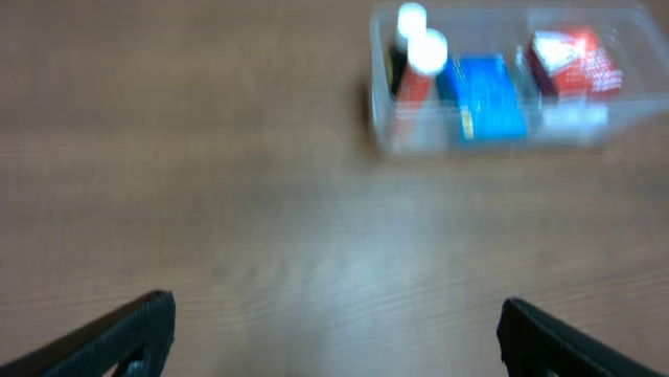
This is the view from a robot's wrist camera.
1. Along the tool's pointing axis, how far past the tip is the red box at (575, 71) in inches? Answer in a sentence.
I'd say 12.9 inches.
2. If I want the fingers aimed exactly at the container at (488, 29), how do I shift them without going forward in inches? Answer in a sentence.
Slide 7.0 inches right and 2.6 inches up.
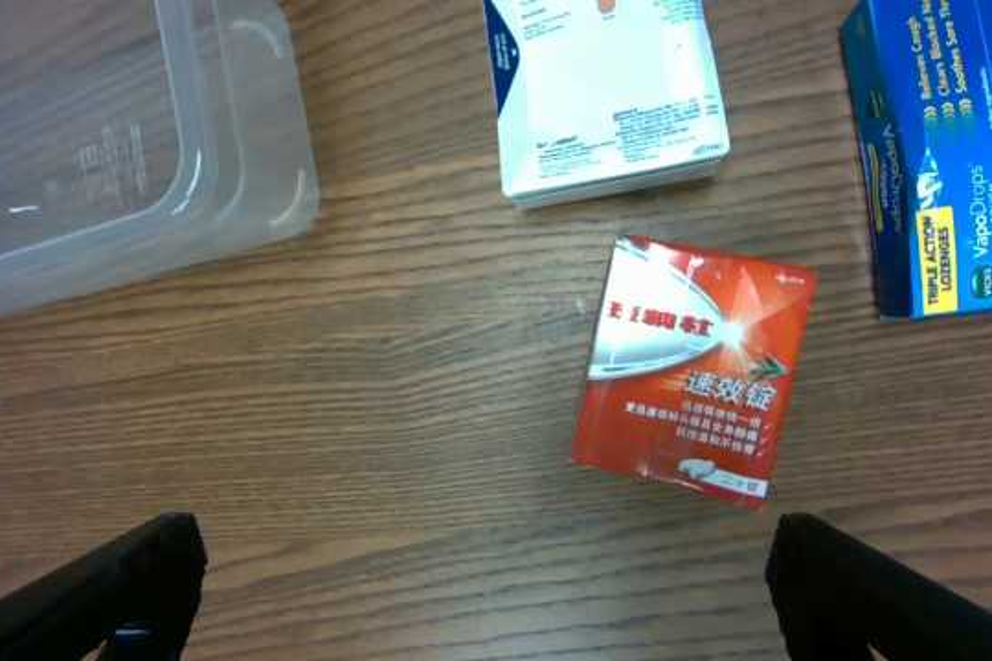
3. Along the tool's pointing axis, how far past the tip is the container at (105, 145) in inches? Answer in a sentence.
I'd say 9.6 inches.
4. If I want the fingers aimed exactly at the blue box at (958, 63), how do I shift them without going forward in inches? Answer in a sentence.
Slide 6.0 inches right and 2.7 inches up.
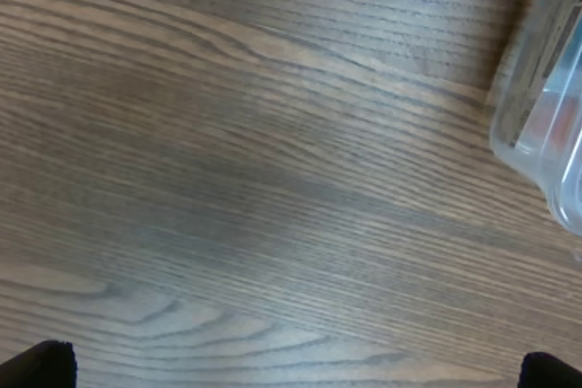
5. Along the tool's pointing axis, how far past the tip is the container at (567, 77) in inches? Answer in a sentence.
I'd say 5.0 inches.
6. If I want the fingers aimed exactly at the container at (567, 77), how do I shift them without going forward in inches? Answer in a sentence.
Slide 4.2 inches right and 1.0 inches up.
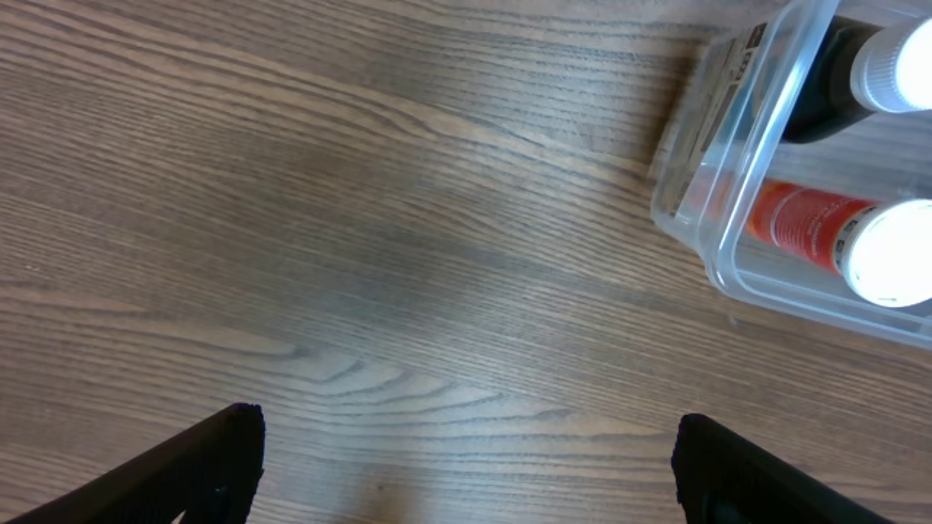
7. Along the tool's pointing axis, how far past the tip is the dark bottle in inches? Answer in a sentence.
I'd say 4.1 inches.
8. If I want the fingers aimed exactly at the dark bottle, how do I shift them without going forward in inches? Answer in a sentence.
Slide 5.5 inches right and 2.3 inches up.
